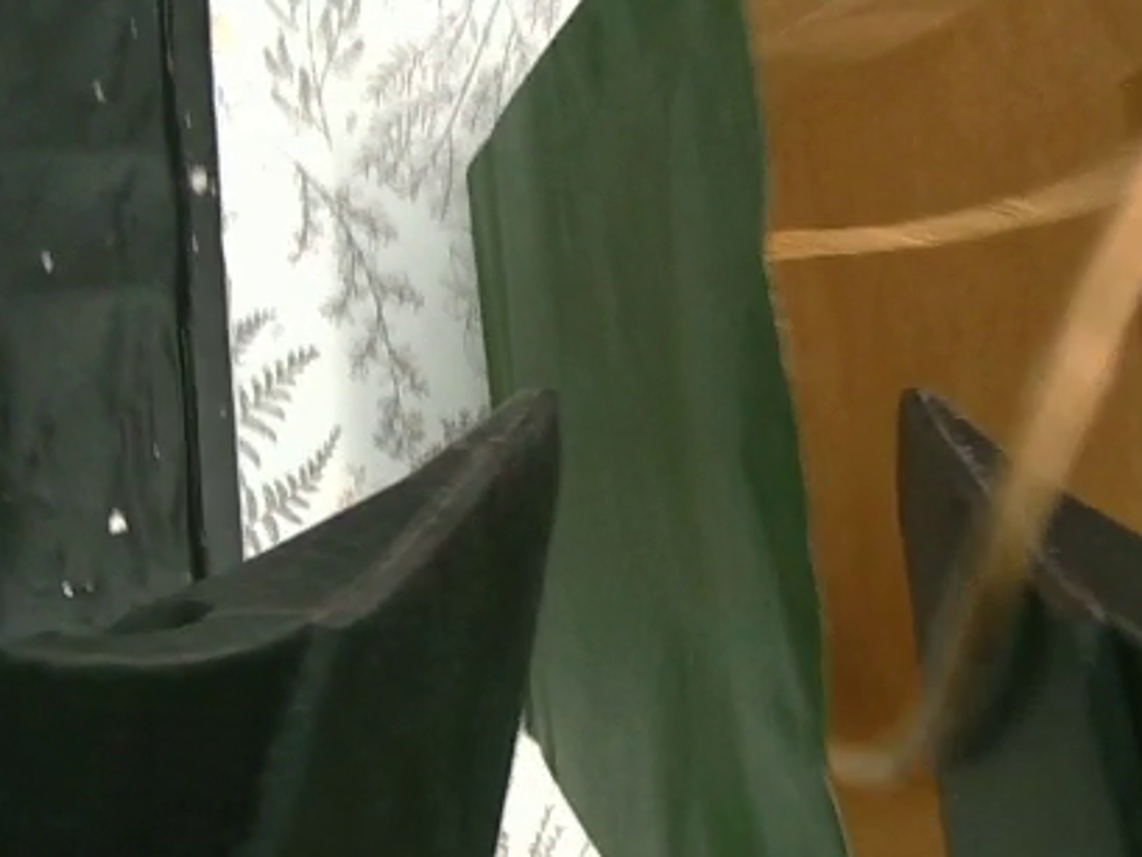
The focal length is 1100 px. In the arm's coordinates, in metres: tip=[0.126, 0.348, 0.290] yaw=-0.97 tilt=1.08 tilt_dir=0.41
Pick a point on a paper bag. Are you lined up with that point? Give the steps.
Paper bag: at (1042, 4)
Where the gripper would land if lowered straight down: (482, 447)
Error right in the image ≈ 0.092 m
Error up in the image ≈ 0.094 m
Image right, in the arm's axes = (cos(yaw), sin(yaw)) = (cos(-0.97), sin(-0.97)) = (0.565, -0.825)
Image up, in the arm's axes = (-sin(yaw), cos(yaw)) = (0.825, 0.565)
Move = error right × image right + error up × image up = 0.092 × (0.565, -0.825) + 0.094 × (0.825, 0.565) = (0.130, -0.023) m
New position = tip + move = (0.126, 0.348) + (0.130, -0.023) = (0.256, 0.325) m
Length of the move = √(0.130² + (-0.023)²) = 0.132 m
Lined up (within 0.02 m)? 0.132 ≥ 0.02, so no
